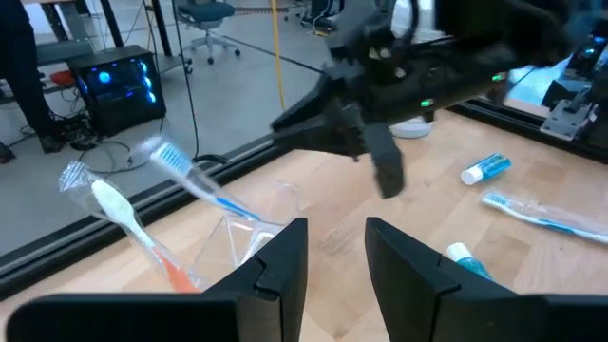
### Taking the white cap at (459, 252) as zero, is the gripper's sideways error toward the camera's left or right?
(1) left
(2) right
(1)

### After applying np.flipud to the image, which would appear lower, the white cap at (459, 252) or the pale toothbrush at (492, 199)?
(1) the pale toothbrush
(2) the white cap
(1)

